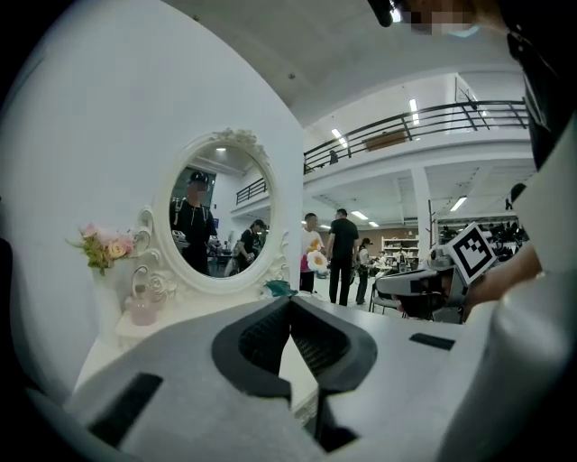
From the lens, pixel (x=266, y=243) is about 66.9 centimetres away.
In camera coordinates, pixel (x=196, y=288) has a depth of 40.1 centimetres.
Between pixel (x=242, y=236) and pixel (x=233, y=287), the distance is 22.7 centimetres.
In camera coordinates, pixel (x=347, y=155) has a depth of 274.0 centimetres.
